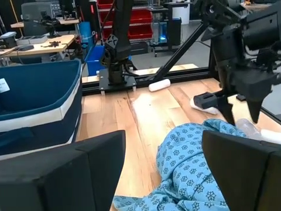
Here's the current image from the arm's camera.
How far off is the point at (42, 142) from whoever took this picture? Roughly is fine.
374 millimeters

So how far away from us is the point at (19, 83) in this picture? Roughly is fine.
568 millimeters

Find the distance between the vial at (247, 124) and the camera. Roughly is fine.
428 millimeters

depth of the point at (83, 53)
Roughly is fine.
2222 millimeters

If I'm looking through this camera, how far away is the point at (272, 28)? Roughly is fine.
288 millimeters

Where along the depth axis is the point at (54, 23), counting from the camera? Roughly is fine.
2145 millimeters

